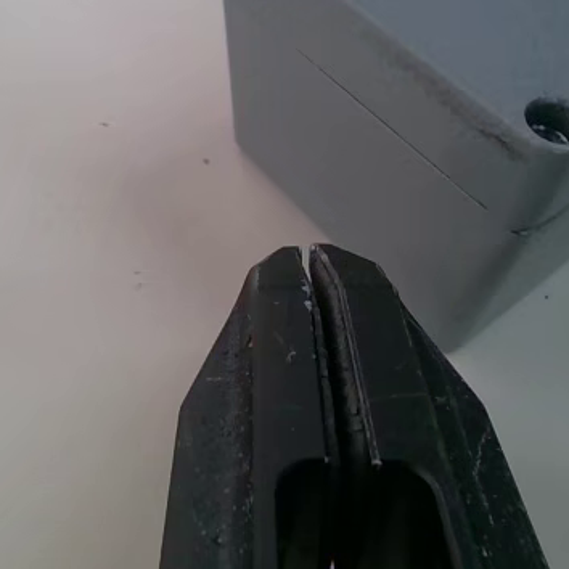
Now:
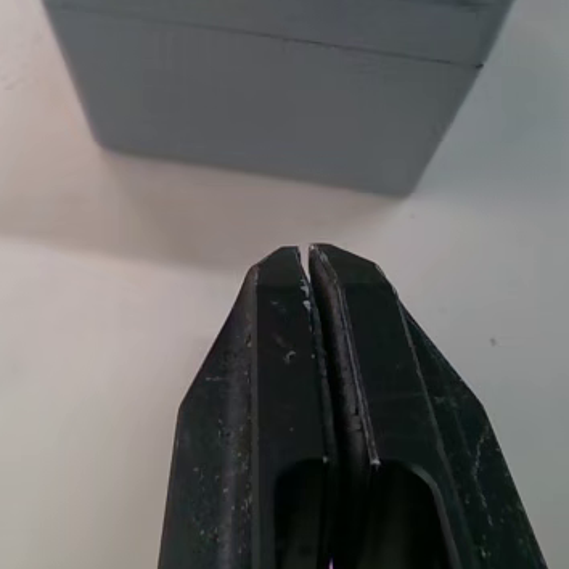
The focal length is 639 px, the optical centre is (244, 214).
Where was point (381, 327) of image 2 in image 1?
on the gripper
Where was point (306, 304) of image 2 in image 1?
on the gripper
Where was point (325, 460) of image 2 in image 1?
on the gripper
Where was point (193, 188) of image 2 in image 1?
hidden
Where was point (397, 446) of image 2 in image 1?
on the gripper
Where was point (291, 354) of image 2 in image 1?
on the gripper
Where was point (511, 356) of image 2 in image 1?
out of view
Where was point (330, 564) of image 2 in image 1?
on the gripper
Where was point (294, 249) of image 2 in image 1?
on the gripper
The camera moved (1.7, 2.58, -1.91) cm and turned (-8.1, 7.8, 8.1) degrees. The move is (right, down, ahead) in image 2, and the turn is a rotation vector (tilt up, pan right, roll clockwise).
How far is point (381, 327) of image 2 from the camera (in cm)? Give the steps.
In image 1: it moves with the camera, so can't triangulate
Estimated depth ≈ 7.0 cm
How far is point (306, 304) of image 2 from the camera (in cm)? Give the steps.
In image 1: it moves with the camera, so can't triangulate
Estimated depth ≈ 7.5 cm
